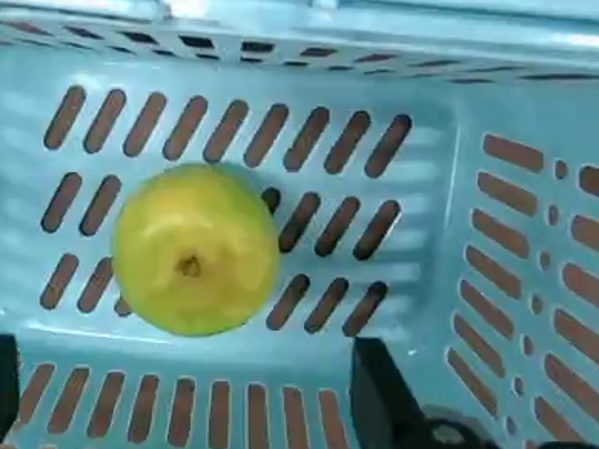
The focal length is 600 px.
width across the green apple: 0.077 m
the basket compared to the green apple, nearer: the basket
